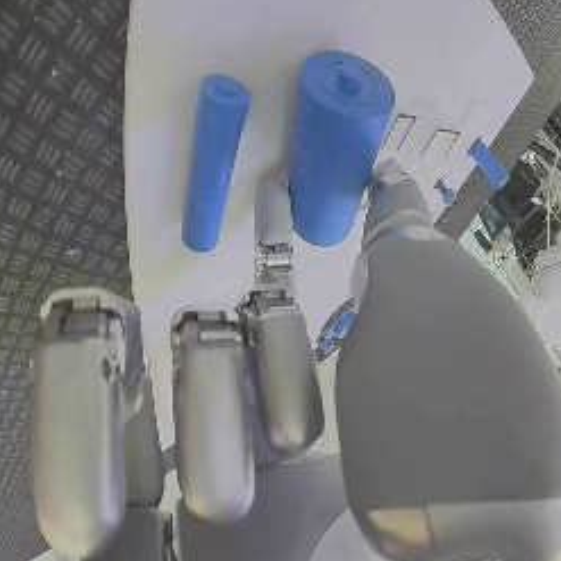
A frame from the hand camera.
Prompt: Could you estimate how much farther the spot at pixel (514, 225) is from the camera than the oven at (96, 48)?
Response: No oven in view, so I can't say.

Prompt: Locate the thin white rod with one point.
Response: There isn't a thin white rod in this view.

